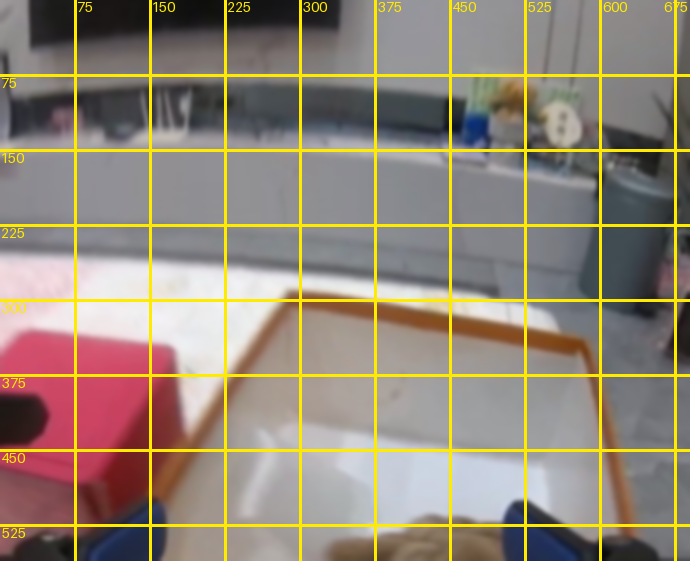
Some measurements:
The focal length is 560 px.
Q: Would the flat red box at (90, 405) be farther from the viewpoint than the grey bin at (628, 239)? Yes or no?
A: No.
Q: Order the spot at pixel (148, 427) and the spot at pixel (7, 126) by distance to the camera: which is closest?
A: The spot at pixel (148, 427).
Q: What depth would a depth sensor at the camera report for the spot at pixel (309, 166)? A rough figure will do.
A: 1.8m.
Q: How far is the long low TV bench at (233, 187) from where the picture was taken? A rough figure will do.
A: 1.8m.
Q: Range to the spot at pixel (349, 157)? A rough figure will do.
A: 1.7m.
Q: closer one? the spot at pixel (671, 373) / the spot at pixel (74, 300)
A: The spot at pixel (74, 300).
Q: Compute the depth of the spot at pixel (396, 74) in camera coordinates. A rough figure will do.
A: 1.8m.
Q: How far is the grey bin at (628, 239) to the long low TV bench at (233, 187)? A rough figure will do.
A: 1.2m.
